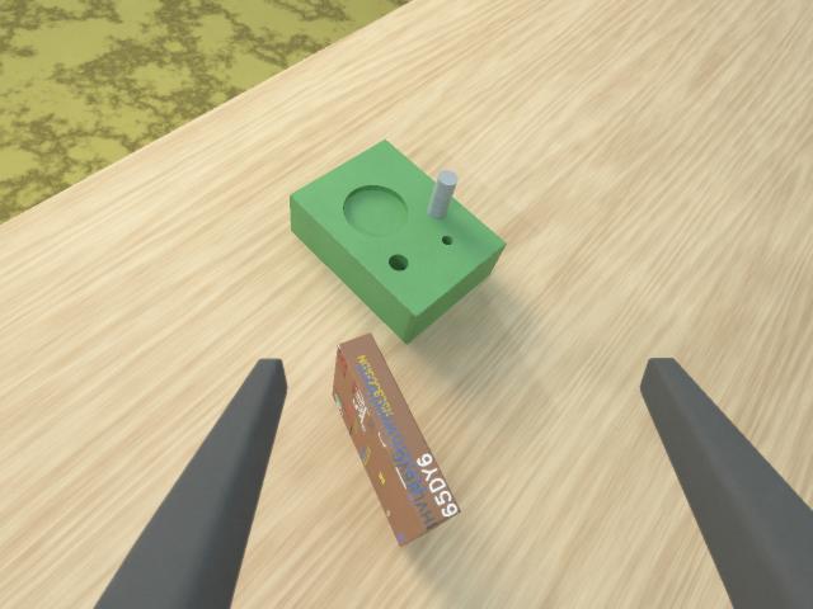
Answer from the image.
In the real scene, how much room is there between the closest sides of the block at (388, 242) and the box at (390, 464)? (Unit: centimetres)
about 3 cm
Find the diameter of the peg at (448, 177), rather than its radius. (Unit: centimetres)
about 1 cm
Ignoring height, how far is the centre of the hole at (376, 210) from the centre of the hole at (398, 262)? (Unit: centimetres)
about 4 cm
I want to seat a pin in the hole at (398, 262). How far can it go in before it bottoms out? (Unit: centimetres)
about 1 cm
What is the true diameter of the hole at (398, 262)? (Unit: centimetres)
about 1 cm
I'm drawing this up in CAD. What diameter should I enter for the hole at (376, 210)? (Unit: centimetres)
about 4 cm
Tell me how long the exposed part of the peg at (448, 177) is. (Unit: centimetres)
about 3 cm
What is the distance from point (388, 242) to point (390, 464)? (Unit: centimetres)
about 12 cm
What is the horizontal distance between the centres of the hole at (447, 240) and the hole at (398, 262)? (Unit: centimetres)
about 3 cm
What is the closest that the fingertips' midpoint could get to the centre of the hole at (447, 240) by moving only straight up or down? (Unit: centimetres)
about 12 cm
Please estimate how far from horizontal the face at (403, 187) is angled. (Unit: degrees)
about 1°
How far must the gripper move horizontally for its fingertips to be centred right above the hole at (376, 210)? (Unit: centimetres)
about 14 cm
